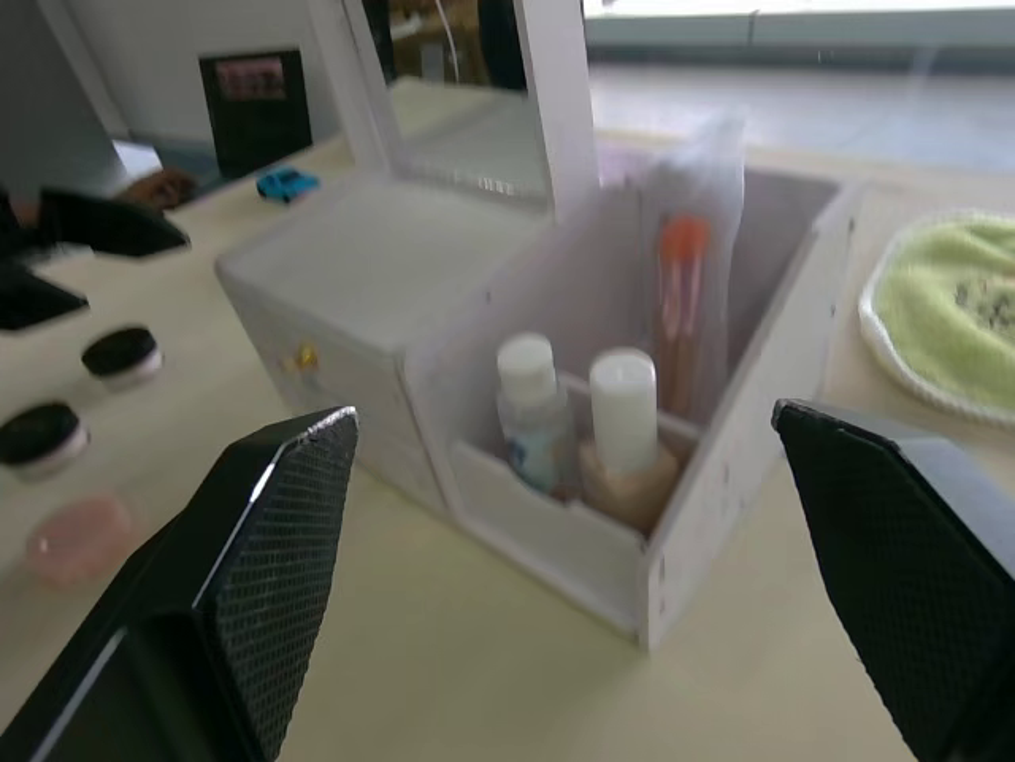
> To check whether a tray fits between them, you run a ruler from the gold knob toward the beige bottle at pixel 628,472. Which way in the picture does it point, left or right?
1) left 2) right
2
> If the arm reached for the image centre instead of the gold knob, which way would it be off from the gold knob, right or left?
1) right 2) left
1
